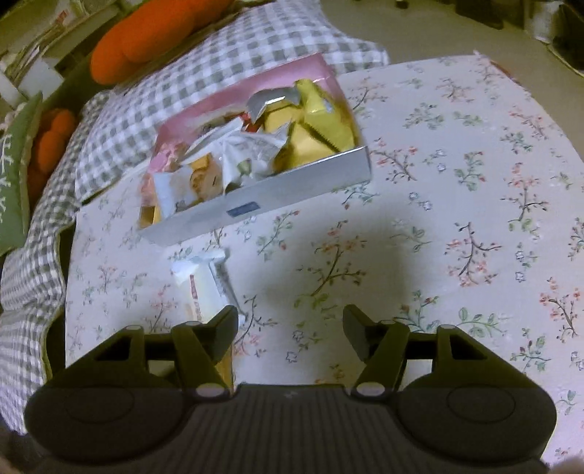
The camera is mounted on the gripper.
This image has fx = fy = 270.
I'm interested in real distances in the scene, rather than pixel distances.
Input: Now find how far point (x=99, y=423) is from point (x=127, y=203). Round it. Answer in a sentence.
Output: In the real scene, point (x=127, y=203) and point (x=99, y=423) are separated by 41 cm, point to point.
Input: Work out how far point (x=127, y=203) is from the camera's viewpoint. Round it. Answer in a sentence.
Output: The range from the camera to point (x=127, y=203) is 37 cm.
Input: How far is point (x=379, y=183) from me, looking through this camera? Round it. Answer in a sentence.
Output: From the viewpoint of this photo, point (x=379, y=183) is 24 cm away.
Input: Tell me the distance from the viewpoint to point (x=492, y=177). Round it. Answer in a sentence.
Output: From the lens, point (x=492, y=177) is about 20 cm away.
Input: I'd like to know which is nearer the camera: point (x=267, y=291) or point (x=359, y=45). Answer in a sentence.
Output: Of the two, point (x=267, y=291) and point (x=359, y=45), the one nearest the camera is point (x=267, y=291).
Input: What's the z-distance of point (x=379, y=159) from the camera? Round it. Answer in a sentence.
Output: Point (x=379, y=159) has a depth from the camera of 25 cm.
Input: Quick one: depth of point (x=99, y=423)? Round it. Answer in a sentence.
Output: The z-distance from the camera to point (x=99, y=423) is 4 cm.
